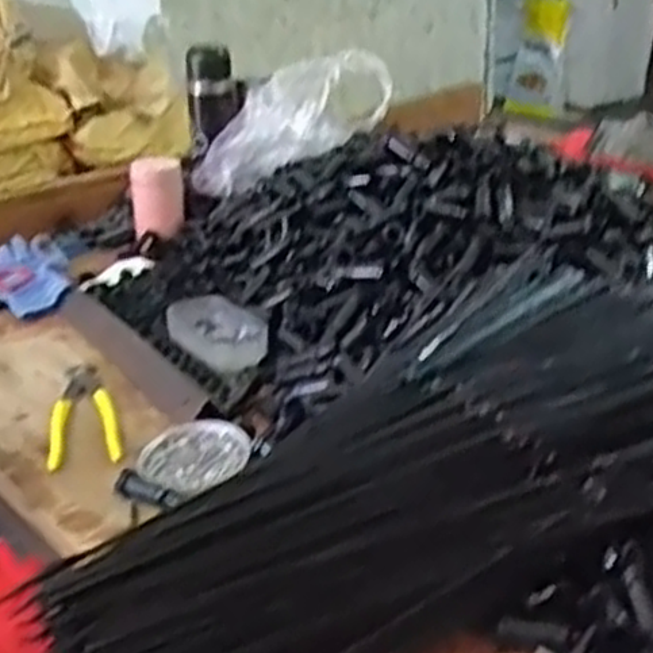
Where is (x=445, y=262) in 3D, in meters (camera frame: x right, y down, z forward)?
(0.117, -0.063, 0.953)

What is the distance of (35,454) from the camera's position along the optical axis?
83.3 cm

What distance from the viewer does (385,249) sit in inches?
38.62

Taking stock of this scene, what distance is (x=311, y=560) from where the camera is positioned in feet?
1.925

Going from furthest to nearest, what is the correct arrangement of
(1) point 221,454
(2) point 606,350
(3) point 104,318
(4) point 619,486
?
(3) point 104,318 → (1) point 221,454 → (2) point 606,350 → (4) point 619,486

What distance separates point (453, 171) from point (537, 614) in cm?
54.4

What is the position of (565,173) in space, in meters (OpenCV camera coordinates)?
(0.263, -0.168, 1.056)

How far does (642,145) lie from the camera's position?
53.00 inches

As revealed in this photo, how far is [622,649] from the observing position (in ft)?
1.930

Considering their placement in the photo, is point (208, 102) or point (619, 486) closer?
point (619, 486)

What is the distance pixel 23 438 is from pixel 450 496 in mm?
419

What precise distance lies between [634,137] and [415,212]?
530 mm

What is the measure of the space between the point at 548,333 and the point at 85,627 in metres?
0.397

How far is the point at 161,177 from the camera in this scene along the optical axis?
1204 mm

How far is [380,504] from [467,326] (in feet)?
0.745

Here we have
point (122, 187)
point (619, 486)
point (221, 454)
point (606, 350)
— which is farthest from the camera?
point (122, 187)

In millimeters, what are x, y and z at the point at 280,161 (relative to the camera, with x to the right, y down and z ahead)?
(-59, -210, 1226)

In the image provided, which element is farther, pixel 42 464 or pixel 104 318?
pixel 104 318

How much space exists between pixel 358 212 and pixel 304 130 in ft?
0.667

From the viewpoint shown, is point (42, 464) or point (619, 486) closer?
point (619, 486)

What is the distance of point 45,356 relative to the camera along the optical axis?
0.983 m

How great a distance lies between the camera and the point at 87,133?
2.202 metres

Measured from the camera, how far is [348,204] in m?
1.056
